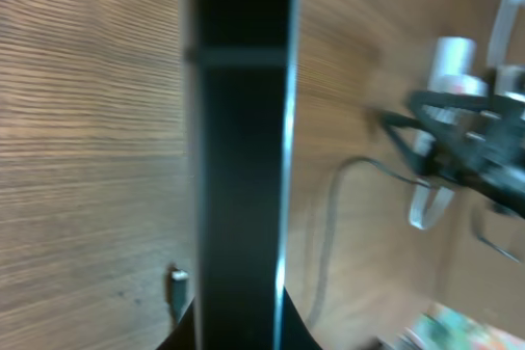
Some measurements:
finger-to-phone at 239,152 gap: 6 cm
